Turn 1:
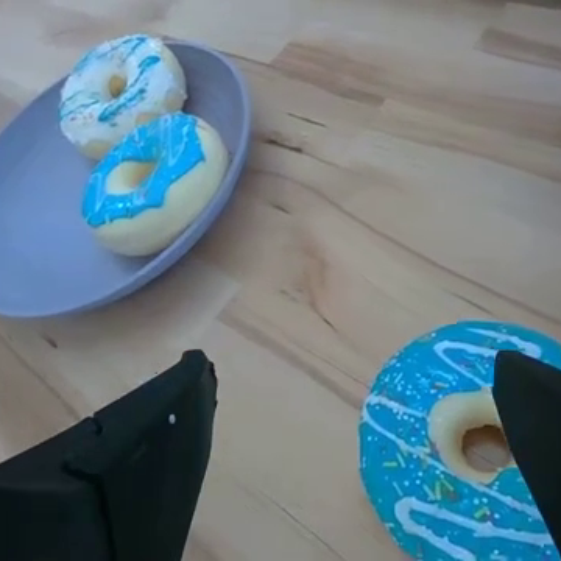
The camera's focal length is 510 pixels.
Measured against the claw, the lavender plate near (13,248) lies left.
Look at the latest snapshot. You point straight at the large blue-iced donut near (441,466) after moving 30 mm to the right and 50 mm down.
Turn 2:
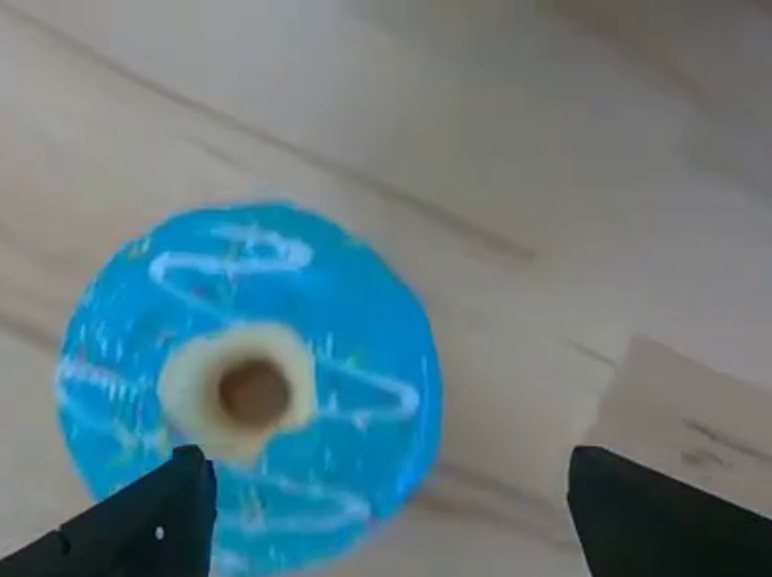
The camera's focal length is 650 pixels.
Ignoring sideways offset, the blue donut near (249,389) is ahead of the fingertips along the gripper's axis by 34 mm.
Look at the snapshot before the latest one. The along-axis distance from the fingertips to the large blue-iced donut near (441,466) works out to 29 mm.
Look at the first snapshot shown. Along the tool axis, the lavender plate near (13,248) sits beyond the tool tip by 191 mm.
